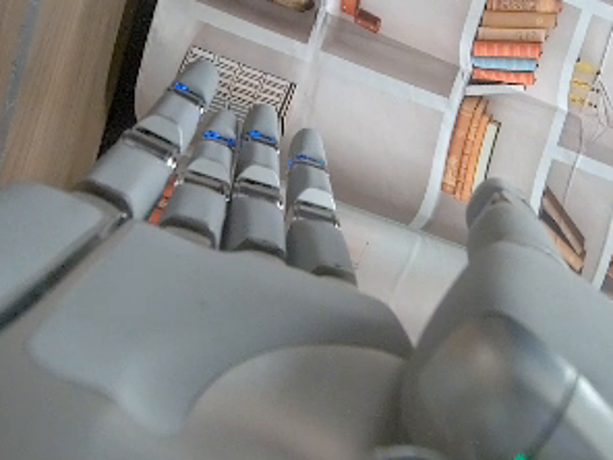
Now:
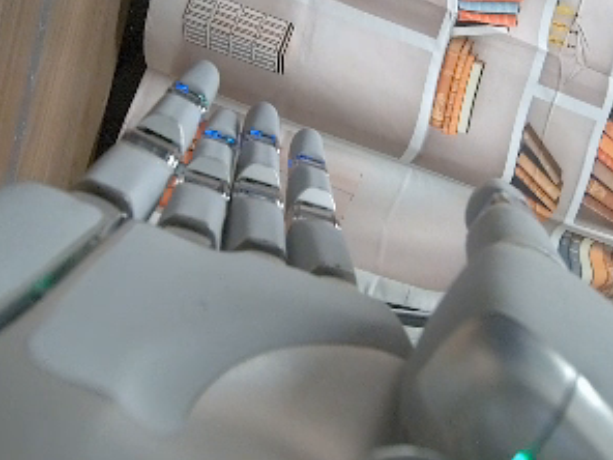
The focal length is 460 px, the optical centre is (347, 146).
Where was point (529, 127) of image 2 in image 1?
[548, 192]
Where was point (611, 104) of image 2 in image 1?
out of view
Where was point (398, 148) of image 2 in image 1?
[407, 214]
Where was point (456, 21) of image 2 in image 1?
[470, 79]
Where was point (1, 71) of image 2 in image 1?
out of view
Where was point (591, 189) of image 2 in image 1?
out of view
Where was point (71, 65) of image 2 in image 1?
[49, 136]
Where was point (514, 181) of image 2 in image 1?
hidden
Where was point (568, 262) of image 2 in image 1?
hidden
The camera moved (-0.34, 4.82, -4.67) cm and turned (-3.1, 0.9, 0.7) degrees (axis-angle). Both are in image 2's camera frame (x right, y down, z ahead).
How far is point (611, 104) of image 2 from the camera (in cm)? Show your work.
In image 1: out of view, so can't triangulate
Estimated depth ~ 74.2 cm
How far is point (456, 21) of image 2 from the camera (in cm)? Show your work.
In image 1: (470, 79)
Lens distortion: small, but non-square pixels can throw off triangulation
Estimated depth ~ 67.0 cm
